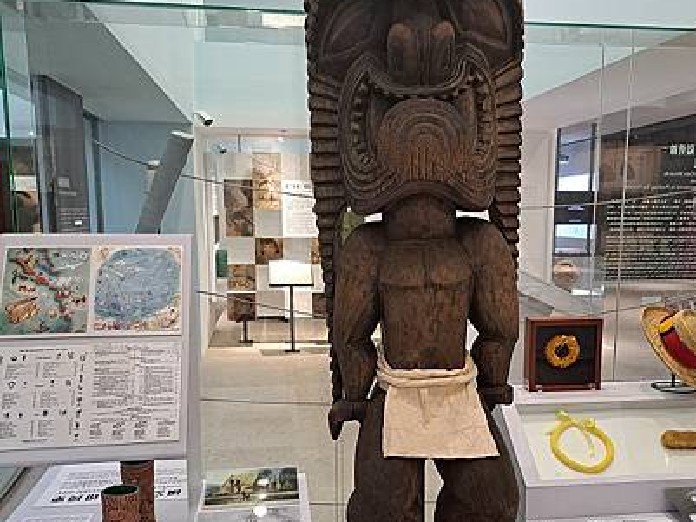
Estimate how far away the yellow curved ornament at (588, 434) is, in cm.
196.0
